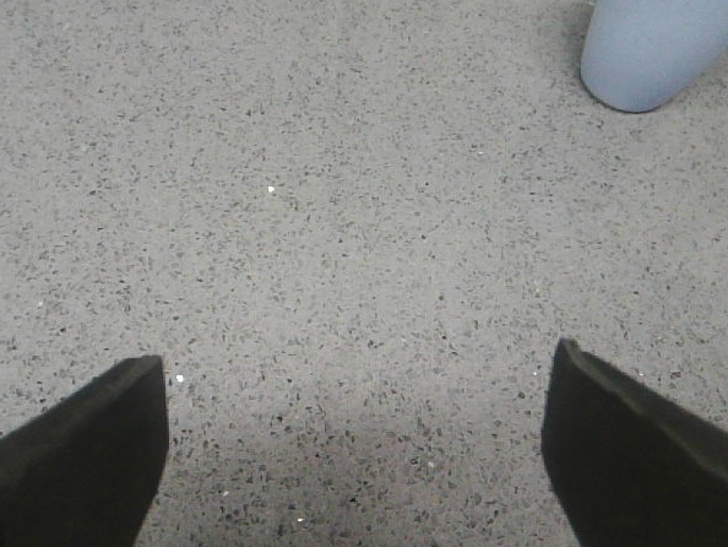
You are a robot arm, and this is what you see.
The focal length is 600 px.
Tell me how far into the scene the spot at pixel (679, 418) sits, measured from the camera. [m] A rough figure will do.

I'd estimate 0.08 metres.

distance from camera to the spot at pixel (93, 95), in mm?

Maybe 317 millimetres.

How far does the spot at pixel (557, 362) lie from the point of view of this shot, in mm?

About 108 millimetres from the camera.

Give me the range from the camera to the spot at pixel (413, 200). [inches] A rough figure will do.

The camera is 12 inches from the spot at pixel (413, 200).

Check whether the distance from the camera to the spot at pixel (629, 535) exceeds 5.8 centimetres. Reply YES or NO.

YES

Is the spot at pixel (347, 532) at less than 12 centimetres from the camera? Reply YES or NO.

NO

